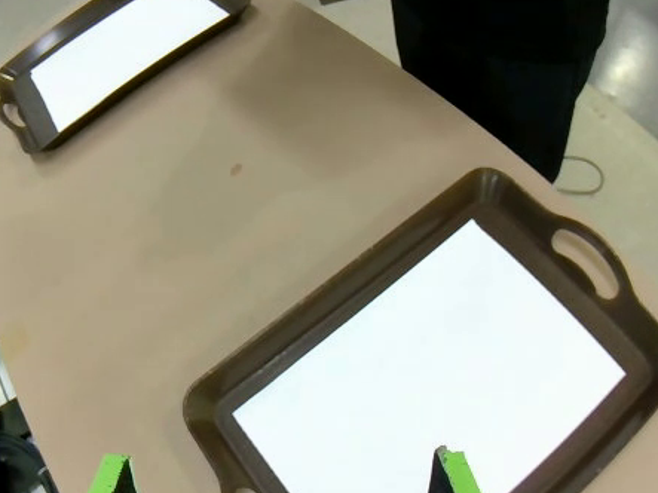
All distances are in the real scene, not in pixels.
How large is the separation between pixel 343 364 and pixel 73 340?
0.991 feet

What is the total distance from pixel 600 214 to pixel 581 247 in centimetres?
118.2

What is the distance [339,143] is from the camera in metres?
0.60

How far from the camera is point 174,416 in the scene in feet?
1.58

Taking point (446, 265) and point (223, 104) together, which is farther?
point (223, 104)

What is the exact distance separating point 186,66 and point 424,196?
39.4cm

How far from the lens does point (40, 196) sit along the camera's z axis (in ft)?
2.13

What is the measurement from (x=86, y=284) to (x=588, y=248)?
0.54 m

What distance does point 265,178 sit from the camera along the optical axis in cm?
59.5

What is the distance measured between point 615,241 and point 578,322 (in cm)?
117.7

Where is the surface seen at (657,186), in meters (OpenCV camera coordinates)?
(1.069, -0.219, 1.517)

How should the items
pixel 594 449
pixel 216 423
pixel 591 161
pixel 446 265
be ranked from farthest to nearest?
pixel 591 161 > pixel 446 265 > pixel 216 423 > pixel 594 449

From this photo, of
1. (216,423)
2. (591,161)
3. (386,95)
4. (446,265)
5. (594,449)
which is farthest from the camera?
(591,161)

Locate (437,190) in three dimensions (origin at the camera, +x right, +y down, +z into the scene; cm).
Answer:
(11.4, -5.9, 55.4)

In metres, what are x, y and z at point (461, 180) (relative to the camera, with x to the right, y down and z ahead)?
(0.131, -0.067, 0.520)

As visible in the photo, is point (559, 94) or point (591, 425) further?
point (559, 94)

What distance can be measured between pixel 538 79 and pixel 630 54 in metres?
1.52

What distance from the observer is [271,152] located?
0.61m

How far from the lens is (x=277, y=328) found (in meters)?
0.48

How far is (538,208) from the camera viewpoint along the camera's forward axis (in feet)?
1.64

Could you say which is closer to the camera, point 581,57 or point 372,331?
point 372,331

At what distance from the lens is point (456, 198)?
522 millimetres

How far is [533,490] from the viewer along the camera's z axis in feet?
1.30
